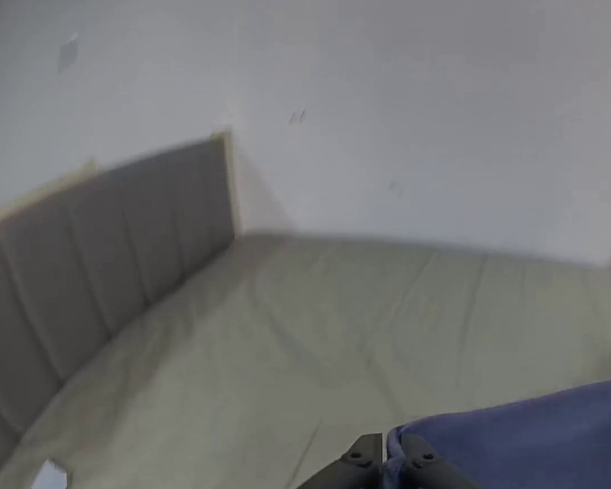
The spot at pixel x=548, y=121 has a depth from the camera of 0.74 meters.
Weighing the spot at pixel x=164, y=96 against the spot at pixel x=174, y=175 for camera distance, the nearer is the spot at pixel x=174, y=175.
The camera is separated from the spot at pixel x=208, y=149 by 1.04 meters.
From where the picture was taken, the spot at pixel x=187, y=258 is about 0.98 meters away.
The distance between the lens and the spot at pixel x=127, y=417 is 0.46 meters.
